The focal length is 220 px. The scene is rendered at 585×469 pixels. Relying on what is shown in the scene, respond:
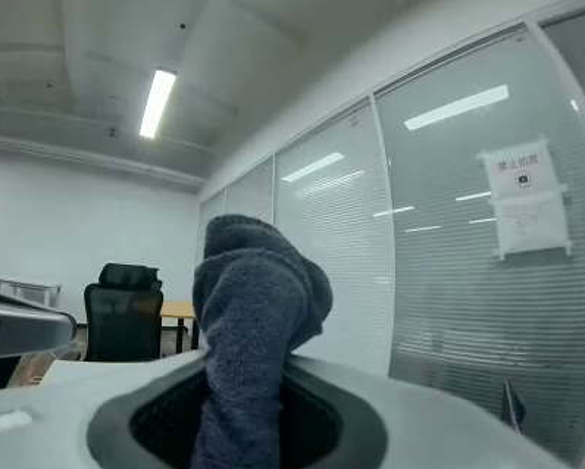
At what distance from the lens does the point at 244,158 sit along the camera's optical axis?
3.061 metres

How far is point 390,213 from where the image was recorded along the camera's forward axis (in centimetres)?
141.6

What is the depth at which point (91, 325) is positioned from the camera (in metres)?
1.011

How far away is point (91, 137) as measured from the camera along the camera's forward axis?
300.4cm

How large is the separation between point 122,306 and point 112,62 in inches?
136.28

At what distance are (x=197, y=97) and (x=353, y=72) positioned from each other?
2.558 metres

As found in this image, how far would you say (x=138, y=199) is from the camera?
3657 millimetres

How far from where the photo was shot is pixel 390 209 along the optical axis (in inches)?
55.96

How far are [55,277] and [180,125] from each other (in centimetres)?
361.3

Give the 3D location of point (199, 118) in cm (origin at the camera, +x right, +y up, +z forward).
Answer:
(-158.4, 212.7, 350.2)

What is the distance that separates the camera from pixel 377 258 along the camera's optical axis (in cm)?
143.1

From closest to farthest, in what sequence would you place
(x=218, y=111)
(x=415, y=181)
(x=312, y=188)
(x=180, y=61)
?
1. (x=415, y=181)
2. (x=312, y=188)
3. (x=180, y=61)
4. (x=218, y=111)

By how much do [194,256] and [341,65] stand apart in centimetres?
400.8

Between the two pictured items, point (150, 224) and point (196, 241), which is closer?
point (150, 224)

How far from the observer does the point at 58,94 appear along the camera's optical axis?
7.017 feet

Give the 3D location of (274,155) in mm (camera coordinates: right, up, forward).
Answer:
(-189, 917, 2510)

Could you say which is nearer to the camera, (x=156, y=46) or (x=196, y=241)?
(x=156, y=46)

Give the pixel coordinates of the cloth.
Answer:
[255,355]
